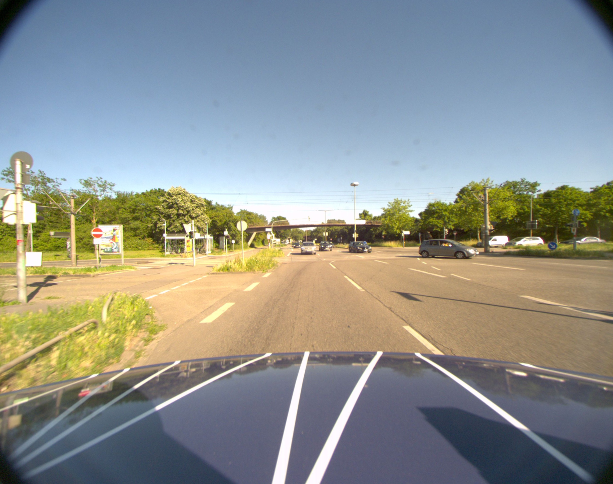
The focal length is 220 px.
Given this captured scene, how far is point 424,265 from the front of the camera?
1357 cm

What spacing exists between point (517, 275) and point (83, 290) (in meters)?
17.9

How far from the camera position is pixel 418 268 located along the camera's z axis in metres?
12.6

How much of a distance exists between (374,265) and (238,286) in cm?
953

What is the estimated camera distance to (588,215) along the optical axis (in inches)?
1664

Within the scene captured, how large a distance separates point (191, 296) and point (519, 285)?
11.2 m

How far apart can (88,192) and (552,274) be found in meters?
40.4

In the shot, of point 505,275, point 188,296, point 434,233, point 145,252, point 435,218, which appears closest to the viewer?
point 188,296

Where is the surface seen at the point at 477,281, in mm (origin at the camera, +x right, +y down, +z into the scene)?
(6491, 1415, 8251)

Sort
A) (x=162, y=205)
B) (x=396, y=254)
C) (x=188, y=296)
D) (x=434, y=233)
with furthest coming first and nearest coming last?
(x=434, y=233) > (x=162, y=205) > (x=396, y=254) > (x=188, y=296)

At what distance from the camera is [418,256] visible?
61.4ft

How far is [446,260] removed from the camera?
644 inches

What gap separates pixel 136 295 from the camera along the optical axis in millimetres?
7545

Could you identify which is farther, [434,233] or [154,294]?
[434,233]

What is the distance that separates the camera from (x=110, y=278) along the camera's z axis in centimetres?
1156

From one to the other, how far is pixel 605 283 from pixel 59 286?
2115 cm

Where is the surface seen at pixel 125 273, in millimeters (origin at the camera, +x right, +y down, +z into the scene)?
(-11210, 1764, 13277)

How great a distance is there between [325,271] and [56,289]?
1180 cm

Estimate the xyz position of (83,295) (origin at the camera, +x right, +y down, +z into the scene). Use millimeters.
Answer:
(-7928, 1791, 7595)

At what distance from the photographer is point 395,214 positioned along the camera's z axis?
4606 cm

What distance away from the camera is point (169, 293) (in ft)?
25.3

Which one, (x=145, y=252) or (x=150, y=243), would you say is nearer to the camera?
(x=145, y=252)

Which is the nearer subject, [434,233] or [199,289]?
[199,289]
